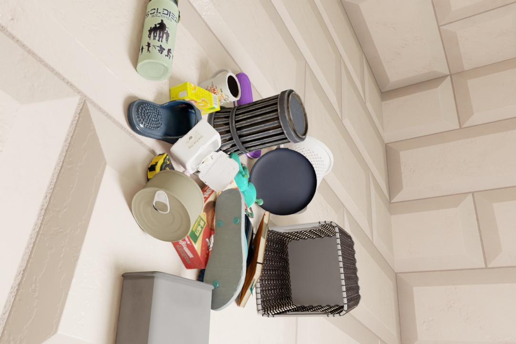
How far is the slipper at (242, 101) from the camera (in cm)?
133.7
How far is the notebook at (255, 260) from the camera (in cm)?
108.1
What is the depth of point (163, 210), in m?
0.83
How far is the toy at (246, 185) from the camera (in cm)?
118.2
